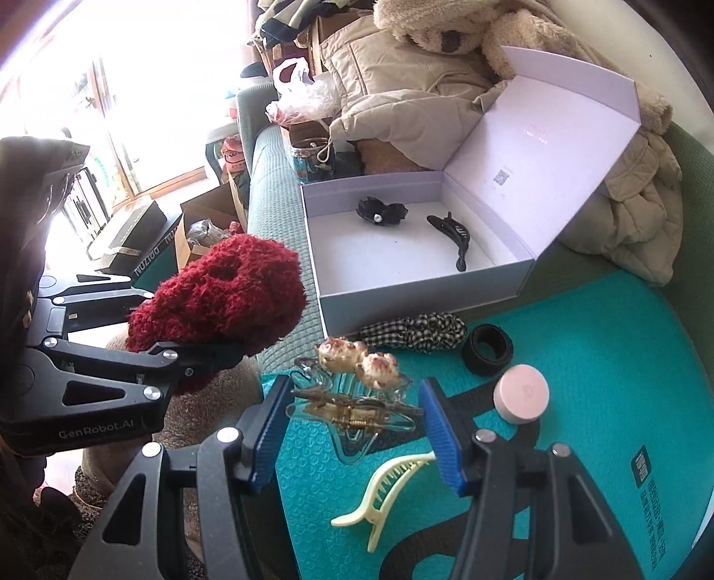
Say the depth of pixel (321, 414).
about 4.1 in
Measure the straight-line distance from pixel (425, 101) to pixel (336, 419).
about 16.3 in
What depth does the camera see pixel (321, 146) at?
about 16.8 in
What's the camera depth reading for pixel (305, 350)?
about 10.2 in
